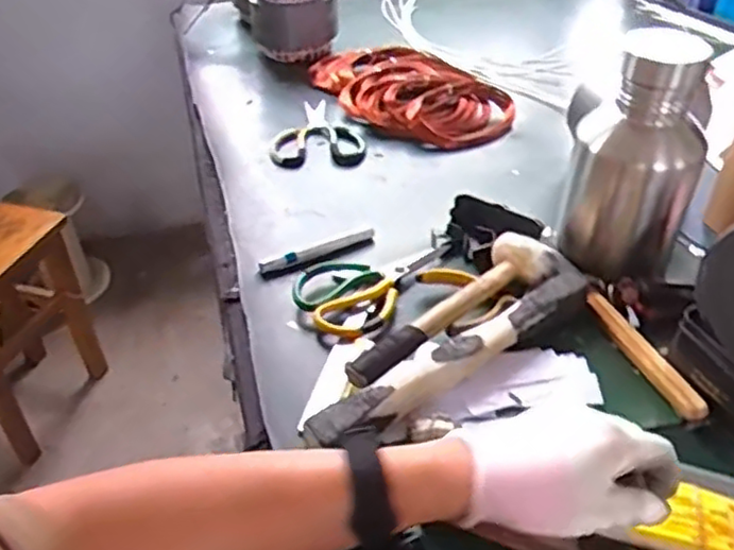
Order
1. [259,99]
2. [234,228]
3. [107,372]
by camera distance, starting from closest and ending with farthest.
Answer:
[234,228]
[259,99]
[107,372]

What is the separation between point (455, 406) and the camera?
61.7 cm

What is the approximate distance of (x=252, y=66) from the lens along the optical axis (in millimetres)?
1221

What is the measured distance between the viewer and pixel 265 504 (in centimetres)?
40.0

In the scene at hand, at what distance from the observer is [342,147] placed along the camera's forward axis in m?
0.991

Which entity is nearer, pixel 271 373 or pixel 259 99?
pixel 271 373

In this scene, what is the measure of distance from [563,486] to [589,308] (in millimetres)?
312

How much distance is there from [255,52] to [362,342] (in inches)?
30.06

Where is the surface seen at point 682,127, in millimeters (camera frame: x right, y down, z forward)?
(303, -141, 688)

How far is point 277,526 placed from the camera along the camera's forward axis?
40.4cm

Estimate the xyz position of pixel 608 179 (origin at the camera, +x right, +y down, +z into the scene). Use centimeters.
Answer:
(24.1, -9.5, 71.5)

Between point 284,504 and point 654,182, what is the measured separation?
0.492m

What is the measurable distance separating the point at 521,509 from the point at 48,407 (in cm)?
153.7

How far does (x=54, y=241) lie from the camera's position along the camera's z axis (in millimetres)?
1436

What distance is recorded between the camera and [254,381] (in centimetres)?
64.1

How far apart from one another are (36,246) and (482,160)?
3.059ft

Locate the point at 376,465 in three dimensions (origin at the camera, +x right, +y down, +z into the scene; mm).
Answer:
(6, 115, 423)

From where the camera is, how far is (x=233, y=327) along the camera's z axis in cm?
69.7

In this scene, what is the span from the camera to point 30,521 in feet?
1.153

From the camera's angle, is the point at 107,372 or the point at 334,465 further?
the point at 107,372

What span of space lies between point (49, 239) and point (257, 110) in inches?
24.02

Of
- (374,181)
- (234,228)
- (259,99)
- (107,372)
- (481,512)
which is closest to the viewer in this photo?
(481,512)

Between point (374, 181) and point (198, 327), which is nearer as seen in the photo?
point (374, 181)
